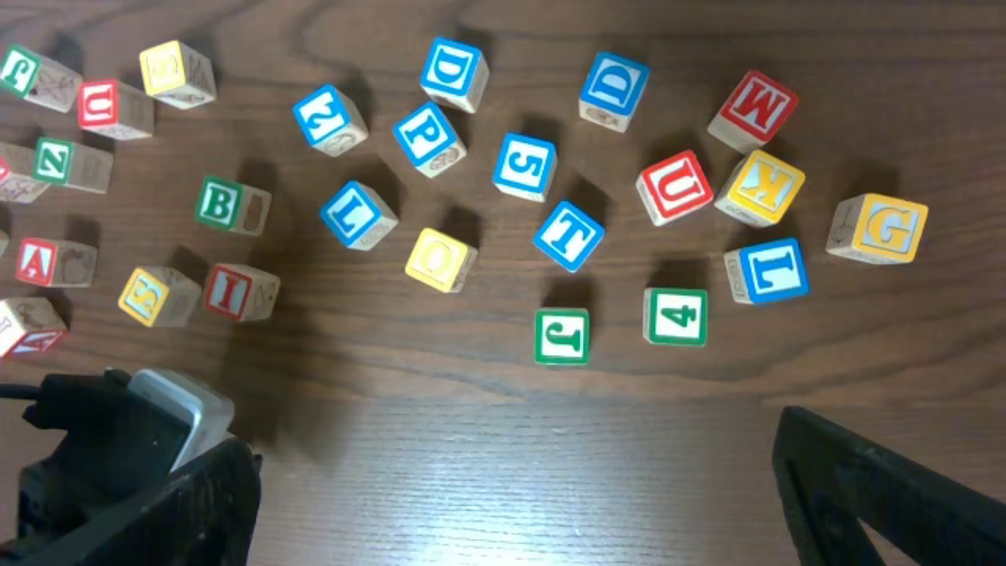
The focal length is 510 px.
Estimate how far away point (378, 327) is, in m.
0.33
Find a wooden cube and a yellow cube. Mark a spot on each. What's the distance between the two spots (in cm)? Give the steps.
Wooden cube: pixel (159, 299), depth ≈ 32.7 cm
Yellow cube: pixel (766, 180), depth ≈ 27.0 cm
Offset in the image plane ≈ 36.8 cm
Depth offset = 32.7 - 27.0 = 5.7 cm
Straight-line distance = √(offset in the image plane² + depth offset²) = √(36.8² + 5.7²) = 37.2 cm
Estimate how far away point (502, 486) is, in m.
0.32
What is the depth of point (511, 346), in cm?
32.0
